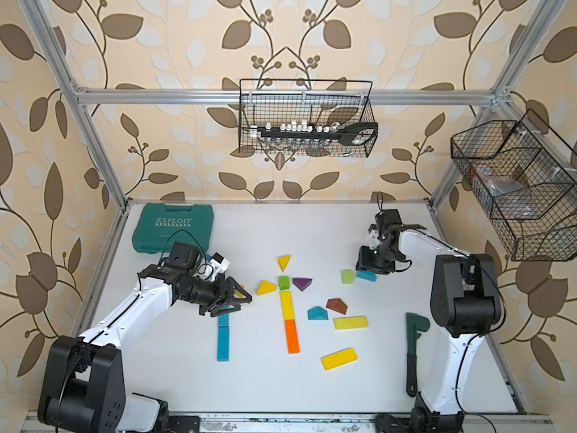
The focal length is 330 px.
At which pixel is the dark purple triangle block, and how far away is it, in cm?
(303, 283), 98.6 cm
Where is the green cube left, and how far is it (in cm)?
(284, 281), 100.6 cm
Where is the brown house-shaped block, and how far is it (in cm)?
(336, 304), 94.1 cm
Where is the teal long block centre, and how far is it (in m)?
(223, 330), 0.912 m
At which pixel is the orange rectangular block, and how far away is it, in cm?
(291, 332), 90.8 cm
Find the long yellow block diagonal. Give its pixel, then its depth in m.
(286, 296), 0.986 m
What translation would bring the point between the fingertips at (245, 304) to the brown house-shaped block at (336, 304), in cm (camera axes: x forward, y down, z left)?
13.2, 2.9, -25.7
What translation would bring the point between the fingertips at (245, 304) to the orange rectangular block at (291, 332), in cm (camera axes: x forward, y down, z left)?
9.8, 9.8, -12.4
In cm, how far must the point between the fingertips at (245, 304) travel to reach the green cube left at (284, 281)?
22.8
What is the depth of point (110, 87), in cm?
94.0
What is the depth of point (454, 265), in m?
0.569
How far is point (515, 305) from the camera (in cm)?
88.7
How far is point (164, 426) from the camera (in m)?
0.683
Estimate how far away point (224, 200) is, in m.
1.254
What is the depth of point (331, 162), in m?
1.138
